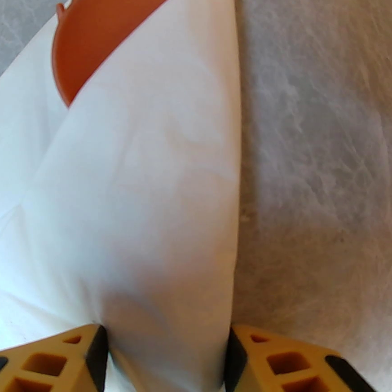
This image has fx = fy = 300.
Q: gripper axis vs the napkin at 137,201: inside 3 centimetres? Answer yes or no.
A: No.
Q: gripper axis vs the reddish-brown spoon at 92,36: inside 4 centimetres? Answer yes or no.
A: No.
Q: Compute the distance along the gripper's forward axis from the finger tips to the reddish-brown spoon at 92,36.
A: 2.0 centimetres.
